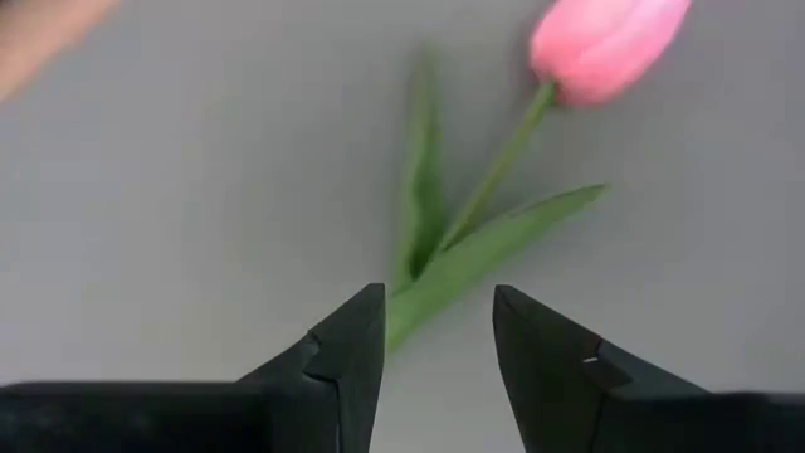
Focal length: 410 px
My camera shows the pink tulip bud at pixel <599, 39>; should I move up or down in this frame to point straight at it? Answer: Up
Please estimate how far the broad leaf at pixel <459, 266> lies ahead of the gripper tips along its pointing axis. Answer: 0.030 m
The gripper must shift which way to line up with the pink tulip bud at pixel <599, 39>, left or right? Answer: Right
